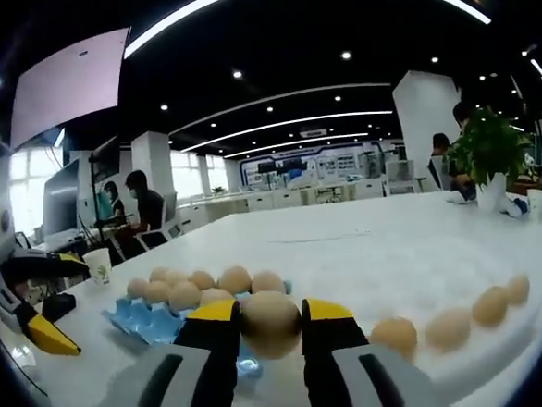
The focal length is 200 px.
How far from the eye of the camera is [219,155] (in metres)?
5.772

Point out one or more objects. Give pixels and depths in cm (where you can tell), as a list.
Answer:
- egg tray [147, 321]: 16.6 cm
- white tray [489, 346]

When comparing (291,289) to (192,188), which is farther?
(192,188)

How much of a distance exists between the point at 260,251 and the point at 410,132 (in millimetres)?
3957

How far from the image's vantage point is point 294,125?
17.267 feet

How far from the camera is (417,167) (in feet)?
9.527

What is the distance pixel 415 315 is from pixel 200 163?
6097 millimetres

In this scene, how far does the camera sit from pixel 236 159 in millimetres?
5941

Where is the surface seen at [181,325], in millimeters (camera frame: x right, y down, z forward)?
(-89, 120, 151)

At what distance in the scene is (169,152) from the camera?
4.350 metres

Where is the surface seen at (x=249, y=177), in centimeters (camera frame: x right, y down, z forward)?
(-66.4, -80.9, 593.4)

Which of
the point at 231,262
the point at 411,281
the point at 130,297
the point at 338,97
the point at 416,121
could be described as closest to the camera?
the point at 411,281

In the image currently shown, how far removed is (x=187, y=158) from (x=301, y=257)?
6.069 meters

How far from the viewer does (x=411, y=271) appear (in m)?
0.187

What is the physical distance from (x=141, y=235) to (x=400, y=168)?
3492 mm

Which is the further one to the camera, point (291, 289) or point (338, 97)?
point (338, 97)

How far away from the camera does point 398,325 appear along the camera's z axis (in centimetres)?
9.3

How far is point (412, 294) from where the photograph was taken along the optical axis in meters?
0.144
